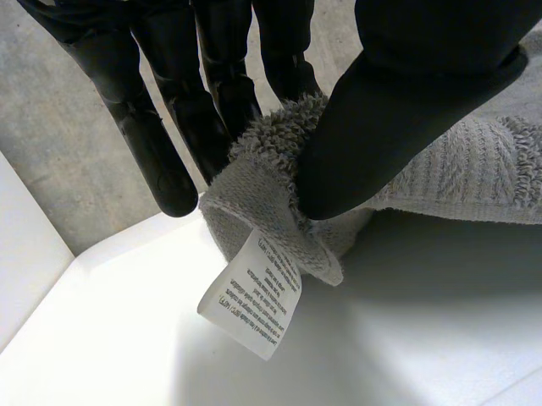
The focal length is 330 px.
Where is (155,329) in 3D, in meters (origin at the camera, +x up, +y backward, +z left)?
(-0.090, -0.241, 0.085)

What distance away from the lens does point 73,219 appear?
570mm

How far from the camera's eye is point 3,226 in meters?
0.434

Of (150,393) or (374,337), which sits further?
(150,393)

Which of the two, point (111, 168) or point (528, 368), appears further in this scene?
point (111, 168)

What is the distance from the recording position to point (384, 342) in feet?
0.473

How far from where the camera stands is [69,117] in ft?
1.742

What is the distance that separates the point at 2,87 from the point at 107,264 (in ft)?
1.062

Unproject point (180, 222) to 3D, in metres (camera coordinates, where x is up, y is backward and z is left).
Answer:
(-0.025, -0.479, 0.131)

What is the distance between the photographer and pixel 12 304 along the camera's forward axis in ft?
1.254

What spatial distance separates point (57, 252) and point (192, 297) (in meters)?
0.382

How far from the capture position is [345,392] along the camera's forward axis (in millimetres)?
130

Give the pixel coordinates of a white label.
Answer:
(251, 305)

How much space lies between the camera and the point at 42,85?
1.678 feet

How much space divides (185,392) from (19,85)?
55.3 cm

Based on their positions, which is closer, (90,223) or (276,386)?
(276,386)

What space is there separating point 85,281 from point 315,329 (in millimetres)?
365

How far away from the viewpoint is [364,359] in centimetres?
14.1
